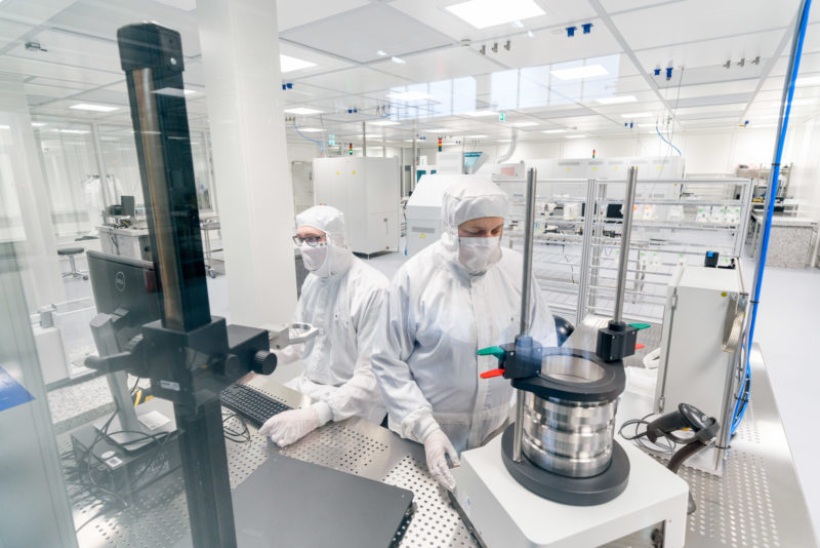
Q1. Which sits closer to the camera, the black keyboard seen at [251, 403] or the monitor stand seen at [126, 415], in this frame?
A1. monitor stand

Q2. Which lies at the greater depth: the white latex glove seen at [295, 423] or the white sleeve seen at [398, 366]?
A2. white sleeve

